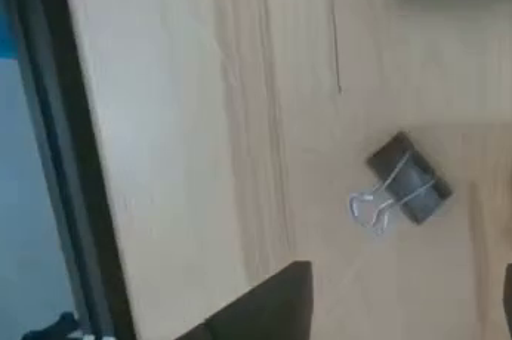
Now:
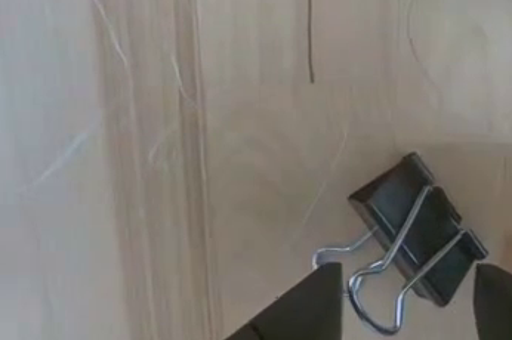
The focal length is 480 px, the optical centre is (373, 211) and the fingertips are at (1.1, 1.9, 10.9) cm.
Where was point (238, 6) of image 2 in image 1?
[297, 50]
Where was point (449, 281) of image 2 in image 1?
[424, 211]
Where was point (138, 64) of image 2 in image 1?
[244, 88]
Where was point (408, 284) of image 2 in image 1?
[393, 206]
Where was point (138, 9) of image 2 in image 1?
[243, 57]
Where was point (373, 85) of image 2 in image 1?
[377, 90]
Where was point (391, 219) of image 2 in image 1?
[389, 171]
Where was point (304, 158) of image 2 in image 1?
[338, 138]
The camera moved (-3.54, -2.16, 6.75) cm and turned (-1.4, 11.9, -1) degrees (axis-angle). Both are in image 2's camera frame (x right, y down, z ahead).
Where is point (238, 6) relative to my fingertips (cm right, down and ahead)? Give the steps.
Match in image 1: (297, 50)
Lens distortion: small
With the camera's turn undone = (297, 50) rotated by (1.4, -11.9, 1) degrees = (192, 25)
Parallax in x = 192 - 238 = -46 px
Pixels from centre = 192 - 373 = -181 px
Depth = (focal length × move right - pixels from centre × move ahead) / parallax = (480 × (-3.54) - (-181) × 6.75) / (-46) = (-1699.2 - (-1221.75)) / (-46) = -477.45 / (-46) = 10.4 cm
Right of the camera = (x - centre x) × depth / focal length = (238 - 373) × 10.4 / 480 = -2.9 cm
Down from the camera = (y - centre y) × depth / focal length = (6 - 211) × 10.4 / 480 = -4.4 cm
Offset = (right, down, depth) - fingertips = (-2.9, -4.4, 10.4) - (1.1, 1.9, 10.9) = (-4.0, -6.3, -0.5) cm
Would the fingertips close on that exact spot? no
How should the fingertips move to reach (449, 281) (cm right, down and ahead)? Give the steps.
Match in image 1: (424, 211)
Lens distortion: small
With the camera's turn undone = (424, 211) rotated by (1.4, -11.9, 1) degrees = (324, 199)
Parallax in x = 324 - 449 = -125 px
Pixels from centre = 324 - 373 = -49 px
Depth = (focal length × move right - pixels from centre × move ahead) / parallax = (480 × (-3.54) - (-49) × 6.75) / (-125) = (-1699.2 - (-330.75)) / (-125) = -1368.45 / (-125) = 10.9 cm
Right of the camera = (x - centre x) × depth / focal length = (449 - 373) × 10.9 / 480 = 1.7 cm
Down from the camera = (y - centre y) × depth / focal length = (281 - 211) × 10.9 / 480 = 1.6 cm
Offset = (right, down, depth) - fingertips = (1.7, 1.6, 10.9) - (1.1, 1.9, 10.9) = (0.6, -0.3, 0.0) cm
Would the fingertips close on that exact spot? yes
